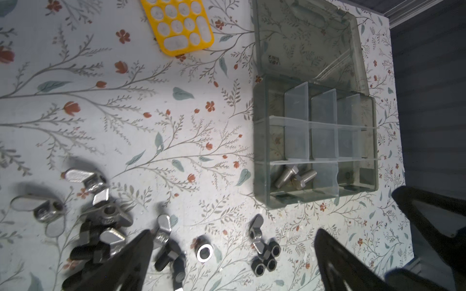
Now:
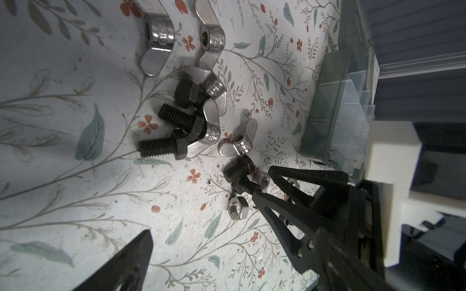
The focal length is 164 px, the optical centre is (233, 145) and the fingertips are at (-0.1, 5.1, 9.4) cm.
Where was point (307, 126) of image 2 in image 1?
[255, 169]
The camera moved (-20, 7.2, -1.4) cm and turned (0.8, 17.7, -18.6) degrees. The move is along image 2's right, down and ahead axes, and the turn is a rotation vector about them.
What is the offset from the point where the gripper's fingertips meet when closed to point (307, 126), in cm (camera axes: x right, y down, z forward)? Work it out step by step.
In image 1: (255, 169)
Lens distortion: small
Without the rotation = (255, 169) rotated by (-0.8, -17.7, 18.6) degrees = (195, 169)
Parallax in x = 195 - 307 = -112 px
Pixels from centre = 195 - 233 = -38 px
Depth = (focal length * move right - pixels from centre * move ahead) / parallax = (164 * (-20) - (-38) * (-1.4)) / (-112) = (-3280 - 53.2) / (-112) = -3333.2 / (-112) = 29.8 cm
Right of the camera: about 13.5 cm
Down from the camera: about -3.2 cm
Offset = (right, down, depth) - fingertips = (13.5, -3.2, 29.8) - (-0.1, 5.1, 9.4) = (13.6, -8.3, 20.4) cm
Is that point where the fingertips would close? no
